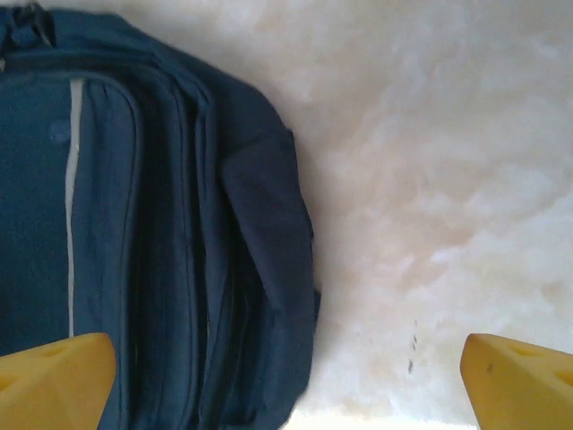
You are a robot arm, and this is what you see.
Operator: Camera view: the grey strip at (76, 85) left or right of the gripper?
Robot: Left.
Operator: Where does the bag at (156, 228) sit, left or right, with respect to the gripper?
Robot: Left.
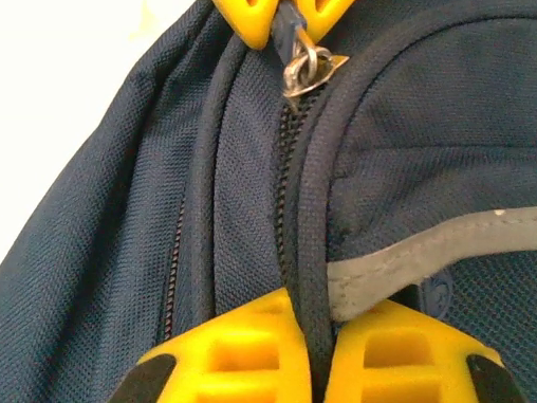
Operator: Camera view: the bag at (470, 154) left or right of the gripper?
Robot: Right.
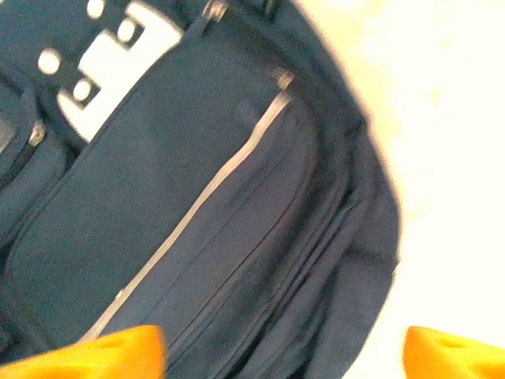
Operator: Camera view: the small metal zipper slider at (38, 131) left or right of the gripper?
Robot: Left.
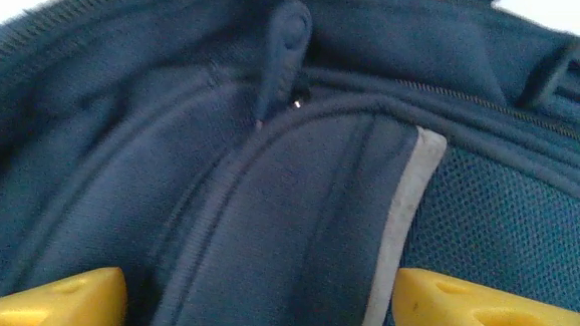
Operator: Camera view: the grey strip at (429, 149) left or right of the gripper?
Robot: Right.
